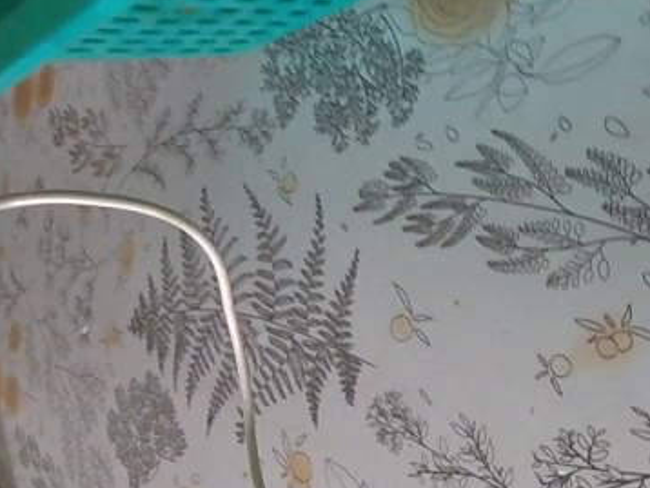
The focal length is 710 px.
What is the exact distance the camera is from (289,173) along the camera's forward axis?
0.256 m

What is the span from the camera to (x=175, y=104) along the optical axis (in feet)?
1.050

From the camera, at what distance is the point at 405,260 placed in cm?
21.2

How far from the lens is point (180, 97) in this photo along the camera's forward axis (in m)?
0.316

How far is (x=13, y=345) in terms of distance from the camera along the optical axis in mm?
460

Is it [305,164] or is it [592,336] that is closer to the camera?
[592,336]

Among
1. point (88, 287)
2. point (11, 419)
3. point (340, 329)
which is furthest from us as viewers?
point (11, 419)

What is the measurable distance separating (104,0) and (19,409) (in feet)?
1.260

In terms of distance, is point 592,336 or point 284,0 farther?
point 284,0

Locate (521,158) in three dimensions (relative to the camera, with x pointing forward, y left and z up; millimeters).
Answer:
(186, -51, 22)

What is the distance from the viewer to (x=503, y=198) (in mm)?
188

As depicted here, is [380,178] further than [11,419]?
No

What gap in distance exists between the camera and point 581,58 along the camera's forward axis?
17.5cm

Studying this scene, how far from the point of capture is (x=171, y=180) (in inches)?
12.51

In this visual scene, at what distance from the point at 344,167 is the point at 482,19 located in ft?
0.208

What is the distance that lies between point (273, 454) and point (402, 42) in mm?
147

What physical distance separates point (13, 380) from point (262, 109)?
296 mm

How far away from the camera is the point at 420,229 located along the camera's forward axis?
0.209 meters

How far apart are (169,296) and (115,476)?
4.05 inches

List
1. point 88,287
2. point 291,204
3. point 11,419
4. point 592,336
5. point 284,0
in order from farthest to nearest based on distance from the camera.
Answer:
point 11,419 → point 88,287 → point 291,204 → point 284,0 → point 592,336

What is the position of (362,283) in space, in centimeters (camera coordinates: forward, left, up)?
(22.5, -1.2, -1.3)

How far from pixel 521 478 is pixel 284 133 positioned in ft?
0.473

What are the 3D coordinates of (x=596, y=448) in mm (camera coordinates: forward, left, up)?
(164, -63, -48)
